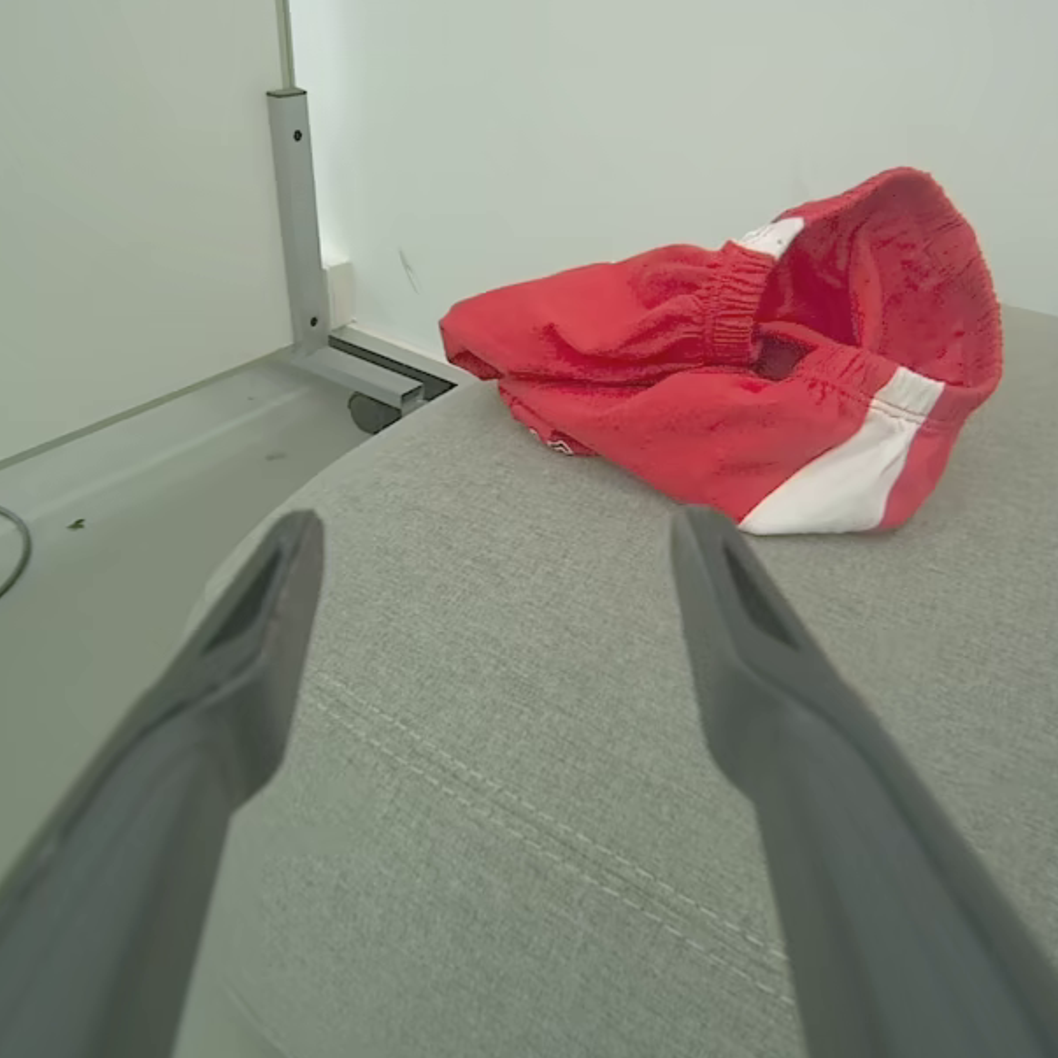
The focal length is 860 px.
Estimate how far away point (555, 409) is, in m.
0.356
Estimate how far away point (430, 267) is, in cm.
100.6
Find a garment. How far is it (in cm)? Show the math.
Location: (748, 353)
Opposite edges: (697, 248), (783, 532)
Size in pixels = sqrt((783 - 697)^2 + (532 - 248)^2) = 297 px
Physical size ≈ 11.2 cm
Distance from the camera = focal length * physical size / size in pixels = 860 * 11.2 / 297 = 32.4 cm
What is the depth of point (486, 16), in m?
0.831
